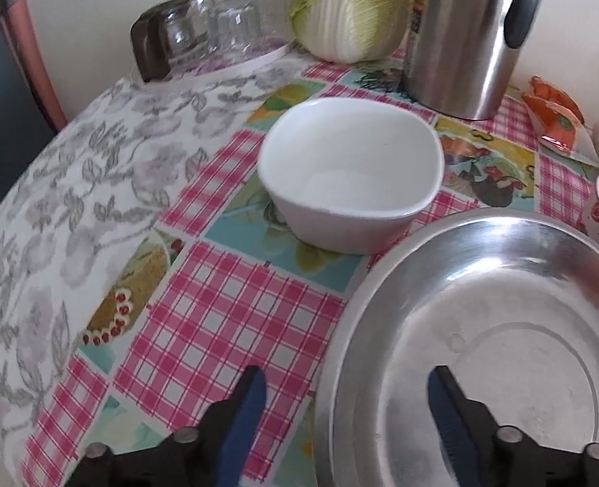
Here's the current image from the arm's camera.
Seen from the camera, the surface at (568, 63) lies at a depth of 12 inches.
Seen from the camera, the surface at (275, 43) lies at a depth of 16 inches.
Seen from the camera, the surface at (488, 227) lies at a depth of 6 inches.
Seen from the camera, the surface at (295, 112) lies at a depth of 8 inches.
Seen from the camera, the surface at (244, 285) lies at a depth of 8 inches.
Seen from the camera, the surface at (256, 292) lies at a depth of 8 inches.
